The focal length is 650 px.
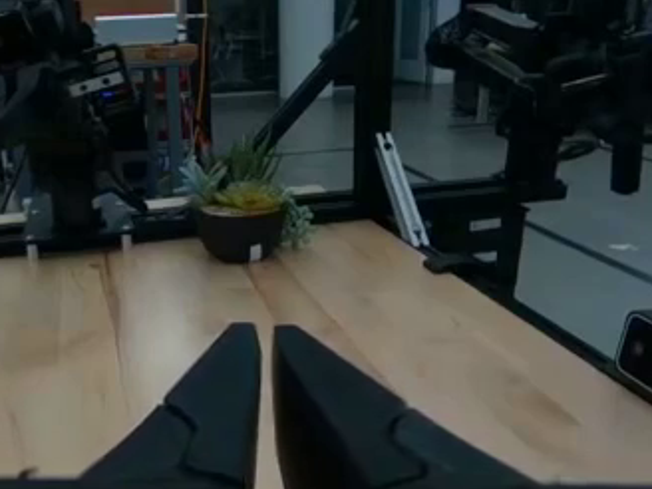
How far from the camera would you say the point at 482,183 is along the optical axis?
90.9cm

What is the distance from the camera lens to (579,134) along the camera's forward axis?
86.3 cm

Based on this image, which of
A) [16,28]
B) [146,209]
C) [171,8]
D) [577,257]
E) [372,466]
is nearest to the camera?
[372,466]

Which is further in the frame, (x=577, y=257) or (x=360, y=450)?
(x=577, y=257)

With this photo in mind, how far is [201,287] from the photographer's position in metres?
0.614

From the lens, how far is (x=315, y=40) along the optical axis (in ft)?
15.995

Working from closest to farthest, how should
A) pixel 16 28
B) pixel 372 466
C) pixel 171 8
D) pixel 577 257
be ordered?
1. pixel 372 466
2. pixel 16 28
3. pixel 171 8
4. pixel 577 257

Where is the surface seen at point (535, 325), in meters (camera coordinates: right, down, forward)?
(0.167, 0.066, 0.561)

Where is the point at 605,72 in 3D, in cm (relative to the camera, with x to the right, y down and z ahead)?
(28.8, -18.1, 73.4)

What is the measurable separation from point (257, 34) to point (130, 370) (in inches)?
185.90

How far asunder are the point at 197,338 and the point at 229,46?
462.9 cm

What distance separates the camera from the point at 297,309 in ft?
1.897

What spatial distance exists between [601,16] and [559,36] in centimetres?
6.5

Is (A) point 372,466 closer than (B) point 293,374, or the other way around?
(A) point 372,466

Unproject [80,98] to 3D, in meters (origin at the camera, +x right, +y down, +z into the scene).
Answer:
(-0.206, -0.123, 0.517)

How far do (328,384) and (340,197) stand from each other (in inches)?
30.29

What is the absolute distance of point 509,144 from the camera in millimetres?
909

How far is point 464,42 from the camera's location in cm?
99.1

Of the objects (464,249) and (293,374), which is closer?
(293,374)

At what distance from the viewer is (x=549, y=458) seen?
0.402 m

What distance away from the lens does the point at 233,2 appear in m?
4.730

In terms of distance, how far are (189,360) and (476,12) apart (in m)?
0.722

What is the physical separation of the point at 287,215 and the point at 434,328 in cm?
22.2
